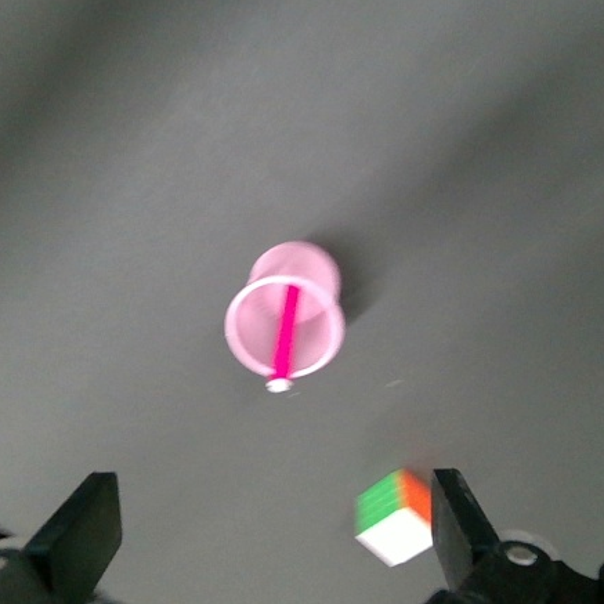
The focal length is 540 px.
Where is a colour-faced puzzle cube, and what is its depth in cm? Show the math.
Pixel: (394, 528)
Edges: (373, 485), (418, 551)
Size in pixels = sqrt((418 - 373)**2 + (551 - 485)**2) = 80 px
Real size ~ 8.1 cm
Distance from the camera = focal length * real size / size in pixels = 540 * 8.1 / 80 = 54.7 cm
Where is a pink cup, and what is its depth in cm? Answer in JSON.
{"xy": [284, 337], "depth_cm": 44.2}
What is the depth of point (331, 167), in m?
0.47
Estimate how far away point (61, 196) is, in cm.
49.2
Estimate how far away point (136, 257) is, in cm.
51.2
